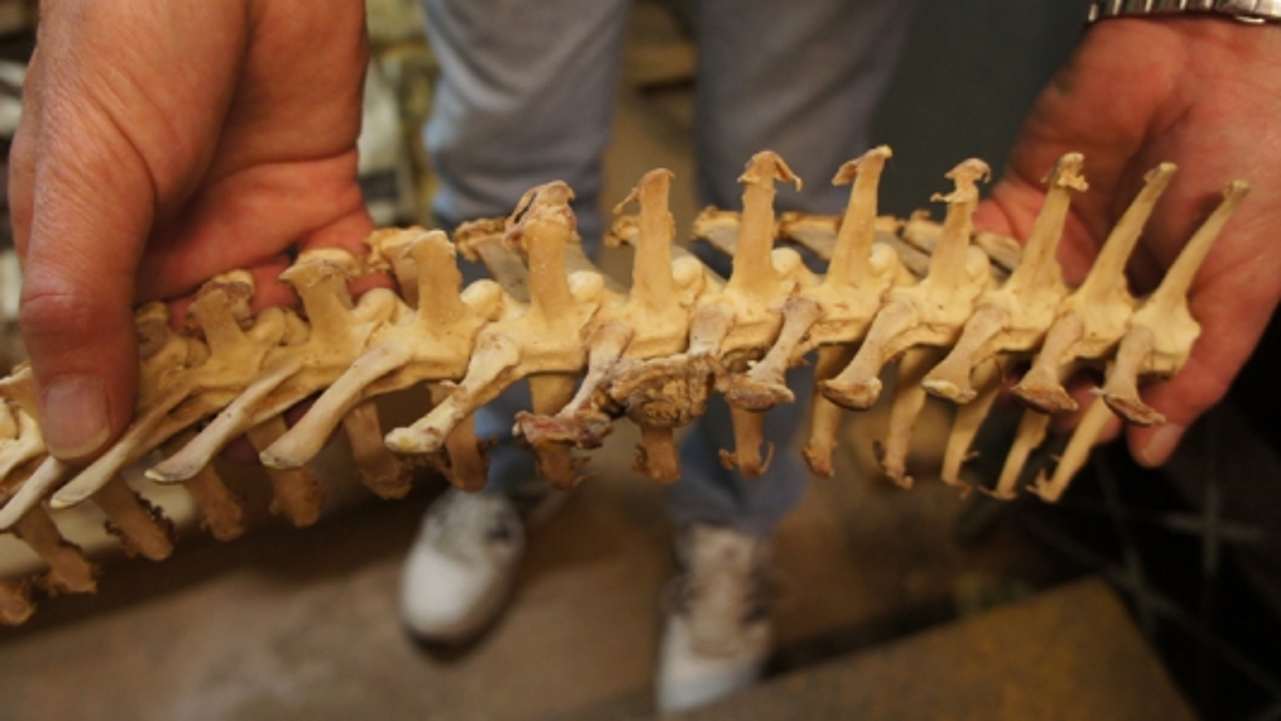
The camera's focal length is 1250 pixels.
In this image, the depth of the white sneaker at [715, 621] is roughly 1.24 meters.
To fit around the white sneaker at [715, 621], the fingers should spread 0.10 meters.
